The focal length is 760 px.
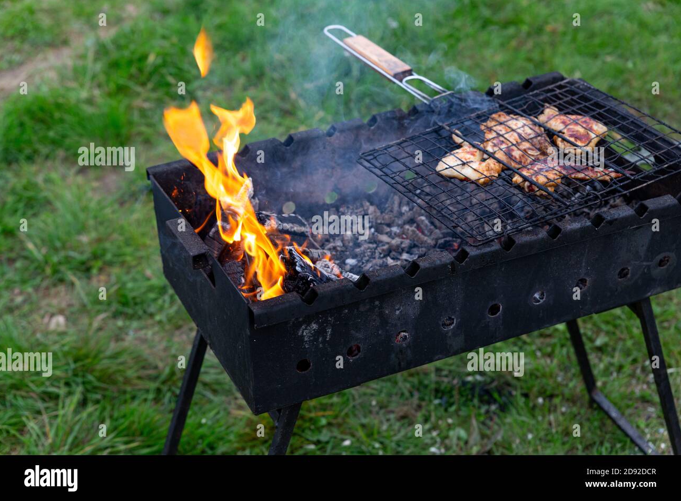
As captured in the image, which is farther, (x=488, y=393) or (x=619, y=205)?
(x=488, y=393)

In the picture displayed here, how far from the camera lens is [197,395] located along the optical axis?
3.96 m

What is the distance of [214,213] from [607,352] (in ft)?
8.04

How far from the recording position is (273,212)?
2965 millimetres

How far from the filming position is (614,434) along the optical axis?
3.81 meters

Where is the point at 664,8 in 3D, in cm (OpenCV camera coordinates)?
(288, -215, 677)

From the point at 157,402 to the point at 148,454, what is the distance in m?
0.38

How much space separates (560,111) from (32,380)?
2.82 m

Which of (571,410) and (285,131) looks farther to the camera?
(285,131)

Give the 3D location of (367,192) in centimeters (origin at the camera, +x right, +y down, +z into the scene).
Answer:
(11, -24, 316)

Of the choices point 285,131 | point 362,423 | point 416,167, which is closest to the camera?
point 416,167

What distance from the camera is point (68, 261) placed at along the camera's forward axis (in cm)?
460

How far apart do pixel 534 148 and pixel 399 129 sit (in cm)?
55

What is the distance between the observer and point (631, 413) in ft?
12.9

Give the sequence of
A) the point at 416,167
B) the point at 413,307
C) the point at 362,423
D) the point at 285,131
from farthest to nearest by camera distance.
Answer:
the point at 285,131
the point at 362,423
the point at 416,167
the point at 413,307

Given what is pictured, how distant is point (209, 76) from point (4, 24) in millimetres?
1930

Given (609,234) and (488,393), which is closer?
(609,234)

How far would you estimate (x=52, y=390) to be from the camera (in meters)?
3.77

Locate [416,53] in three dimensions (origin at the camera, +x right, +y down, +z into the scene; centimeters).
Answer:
(61, -158, 613)

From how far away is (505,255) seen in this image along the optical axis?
7.86 feet

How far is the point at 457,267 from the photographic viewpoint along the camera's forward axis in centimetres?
234

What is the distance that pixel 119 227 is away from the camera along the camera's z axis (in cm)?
480

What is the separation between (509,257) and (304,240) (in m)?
0.81
